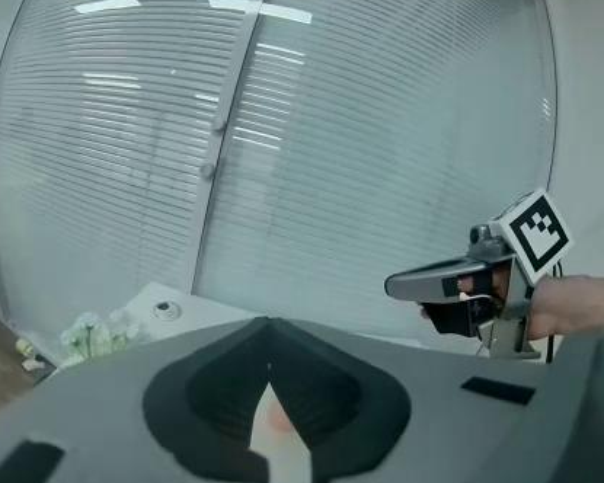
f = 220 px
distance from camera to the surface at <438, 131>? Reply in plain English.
From the viewpoint of this photo, the surface at <438, 131> is 50.7 centimetres away.
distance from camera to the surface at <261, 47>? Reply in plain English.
From the viewpoint of this photo, the surface at <261, 47> is 39.4 centimetres away.
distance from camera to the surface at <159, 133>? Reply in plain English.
From the viewpoint of this photo, the surface at <159, 133> is 41.9 centimetres away.
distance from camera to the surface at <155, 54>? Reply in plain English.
From the viewpoint of this photo, the surface at <155, 54> is 35.0 centimetres away.
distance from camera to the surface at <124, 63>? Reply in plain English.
From the viewpoint of this photo, the surface at <124, 63> is 34.0 centimetres away.
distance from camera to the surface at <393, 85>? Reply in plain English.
From the viewpoint of this photo, the surface at <393, 85> is 45.9 centimetres away.
